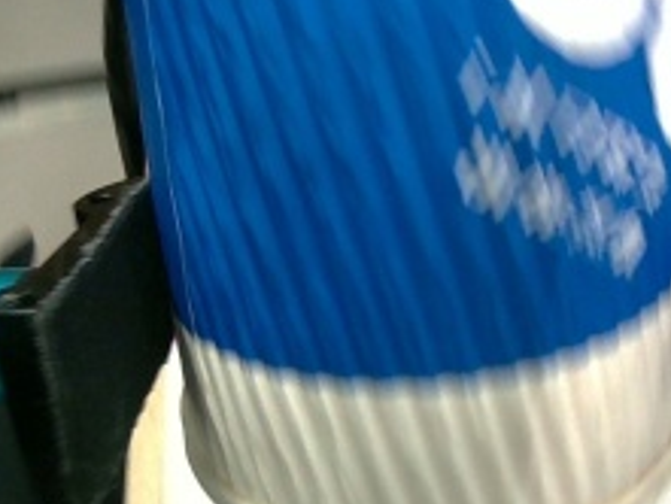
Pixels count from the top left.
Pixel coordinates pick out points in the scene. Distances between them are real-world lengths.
Input: Judging from the image, how far is the point at x=7, y=113 from the point at x=201, y=317?
Output: 175.6 cm
Input: How far would I have to move to get from the cup at x=408, y=159 to the point at x=575, y=256 in a straight line?
Output: 2.4 cm
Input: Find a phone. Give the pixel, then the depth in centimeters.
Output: phone not visible
Input: How far away does the point at x=481, y=1 sit from the point where this was shot?
Output: 7.0 cm
